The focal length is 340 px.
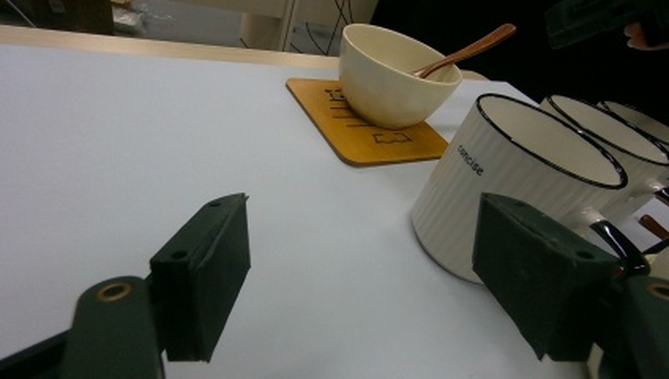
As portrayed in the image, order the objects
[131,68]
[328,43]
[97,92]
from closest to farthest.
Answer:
1. [97,92]
2. [131,68]
3. [328,43]

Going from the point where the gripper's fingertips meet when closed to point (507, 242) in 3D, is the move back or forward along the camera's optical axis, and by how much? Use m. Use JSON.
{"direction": "back", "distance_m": 0.028}

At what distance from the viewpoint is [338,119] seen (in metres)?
0.32

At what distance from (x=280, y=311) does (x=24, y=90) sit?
0.23 meters

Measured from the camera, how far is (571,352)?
0.07 m

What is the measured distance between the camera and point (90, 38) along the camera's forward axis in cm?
34.1

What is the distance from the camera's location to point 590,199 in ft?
0.54

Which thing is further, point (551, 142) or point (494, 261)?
point (551, 142)

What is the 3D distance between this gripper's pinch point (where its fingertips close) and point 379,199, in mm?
147

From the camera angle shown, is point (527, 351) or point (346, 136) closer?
point (527, 351)

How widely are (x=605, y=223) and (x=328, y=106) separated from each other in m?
0.24

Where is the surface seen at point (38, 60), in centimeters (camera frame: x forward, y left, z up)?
(25.5, 22.1, 9.7)

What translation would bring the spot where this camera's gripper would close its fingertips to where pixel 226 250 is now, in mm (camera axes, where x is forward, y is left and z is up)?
(-35, 35, -7)

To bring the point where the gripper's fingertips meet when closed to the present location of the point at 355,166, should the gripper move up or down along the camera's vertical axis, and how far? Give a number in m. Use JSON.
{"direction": "up", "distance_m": 0.025}

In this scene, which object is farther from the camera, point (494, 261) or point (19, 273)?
point (19, 273)

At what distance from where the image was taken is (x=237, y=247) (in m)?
0.09

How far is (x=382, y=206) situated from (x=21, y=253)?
0.667 feet

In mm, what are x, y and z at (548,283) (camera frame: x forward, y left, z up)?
(71, -45, -20)

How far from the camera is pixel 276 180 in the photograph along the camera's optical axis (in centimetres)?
23.7

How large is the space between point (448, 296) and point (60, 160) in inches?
9.52

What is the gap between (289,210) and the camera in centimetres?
22.0

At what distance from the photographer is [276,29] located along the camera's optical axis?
1.66 metres

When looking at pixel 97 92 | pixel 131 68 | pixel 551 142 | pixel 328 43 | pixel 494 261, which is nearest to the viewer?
pixel 494 261

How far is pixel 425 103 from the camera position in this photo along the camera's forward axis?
0.984ft

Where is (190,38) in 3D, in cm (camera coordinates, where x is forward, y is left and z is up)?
(187.7, 78.8, 83.1)

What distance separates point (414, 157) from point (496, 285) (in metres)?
0.23

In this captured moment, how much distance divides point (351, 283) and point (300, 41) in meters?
2.25
